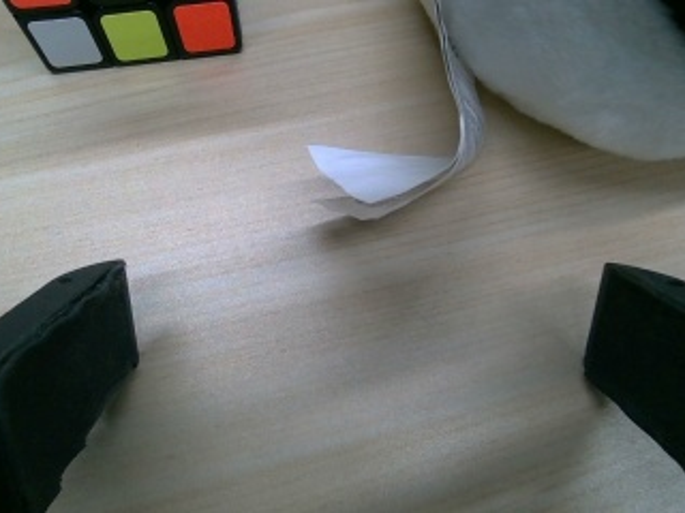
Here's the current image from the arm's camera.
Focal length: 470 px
### Which of these is closer to the viewer: the point at 594,39 or the point at 84,114?
The nearer to the camera, of the point at 594,39 and the point at 84,114, is the point at 594,39.

### Which object, the point at 202,413 or the point at 457,193, has more distance to the camera?
Given the point at 202,413 and the point at 457,193, the farther one from the lens is the point at 457,193.

### Could you estimate how far the point at 125,409 is from the camera?
Looking through the camera, the point at 125,409 is about 9.1 centimeters away.

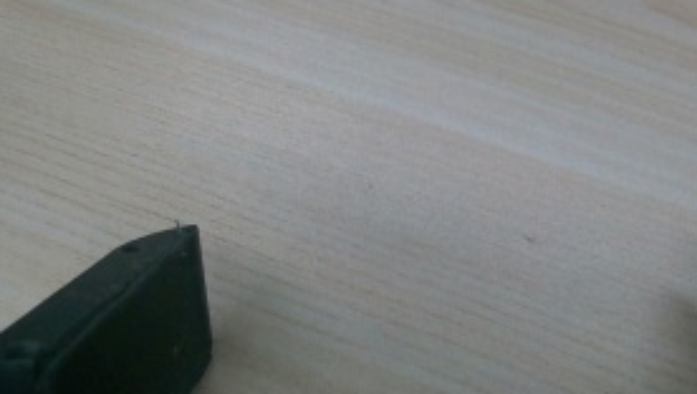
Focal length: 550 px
### Which of these is closer to the viewer: the point at 534,251 or the point at 473,64?
The nearer to the camera, of the point at 534,251 and the point at 473,64, is the point at 534,251.

### Which object, the point at 544,140 or the point at 551,390, has more distance to the camera?
Given the point at 544,140 and the point at 551,390, the farther one from the lens is the point at 544,140.

### Could you estimate how far the point at 205,44 is from the camera?
Looking through the camera, the point at 205,44 is about 13.7 centimeters away.

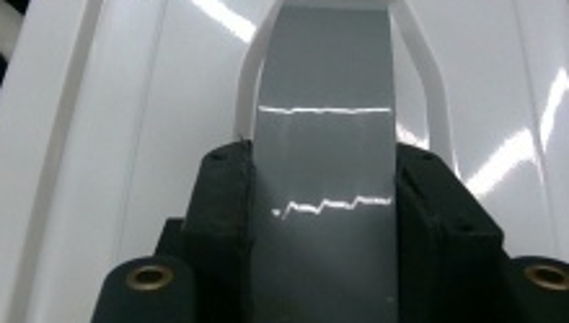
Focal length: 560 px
### Could you estimate how far the point at 547,321 is from the camera?
Looking through the camera, the point at 547,321 is about 6.3 centimeters away.

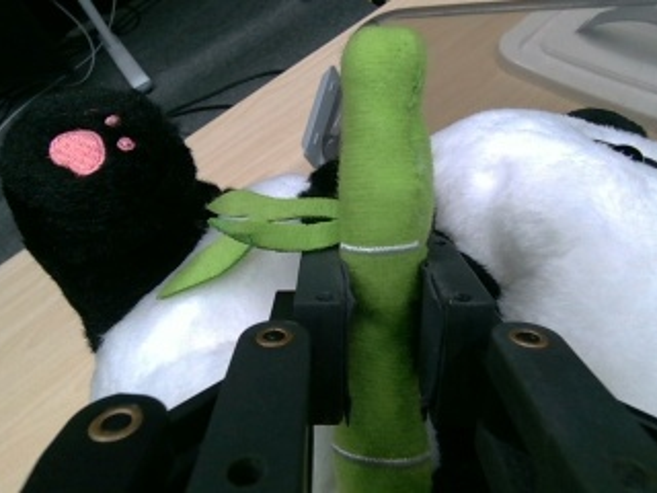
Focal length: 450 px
### Could you estimate how far the point at 534,48 is from the camera?
Looking through the camera, the point at 534,48 is about 31.9 centimeters away.

